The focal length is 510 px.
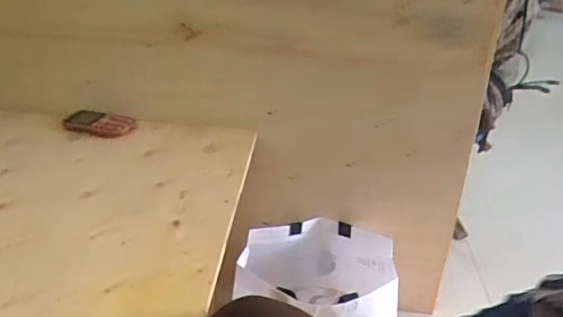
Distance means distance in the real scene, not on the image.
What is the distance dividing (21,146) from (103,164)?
188 mm

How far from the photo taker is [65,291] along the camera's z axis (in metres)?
0.59

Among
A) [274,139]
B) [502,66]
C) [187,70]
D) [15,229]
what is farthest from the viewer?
[502,66]

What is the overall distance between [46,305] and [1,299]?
56mm

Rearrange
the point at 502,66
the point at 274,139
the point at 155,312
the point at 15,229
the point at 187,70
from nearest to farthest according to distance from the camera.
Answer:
the point at 155,312
the point at 15,229
the point at 274,139
the point at 187,70
the point at 502,66

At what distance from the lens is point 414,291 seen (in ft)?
3.85

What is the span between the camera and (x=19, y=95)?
134.4cm

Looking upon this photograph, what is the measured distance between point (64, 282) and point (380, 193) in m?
0.71

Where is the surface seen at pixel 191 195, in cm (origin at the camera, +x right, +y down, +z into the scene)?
(-13.8, 5.6, 78.7)

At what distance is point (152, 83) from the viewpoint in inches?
47.45

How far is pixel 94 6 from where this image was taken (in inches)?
41.92

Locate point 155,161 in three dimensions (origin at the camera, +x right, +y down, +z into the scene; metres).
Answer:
(-0.220, 0.005, 0.895)

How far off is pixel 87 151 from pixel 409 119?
0.68 metres

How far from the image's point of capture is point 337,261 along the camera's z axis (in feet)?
3.64

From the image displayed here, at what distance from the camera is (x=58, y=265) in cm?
62.0

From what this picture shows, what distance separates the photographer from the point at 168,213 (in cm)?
74.9

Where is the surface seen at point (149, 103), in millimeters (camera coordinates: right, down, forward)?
(-327, -135, 1269)

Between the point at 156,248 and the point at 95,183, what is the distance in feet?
0.64

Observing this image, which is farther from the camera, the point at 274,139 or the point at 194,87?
the point at 194,87

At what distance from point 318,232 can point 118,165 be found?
0.45 metres

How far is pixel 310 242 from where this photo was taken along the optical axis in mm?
1098

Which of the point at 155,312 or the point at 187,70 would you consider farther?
the point at 187,70
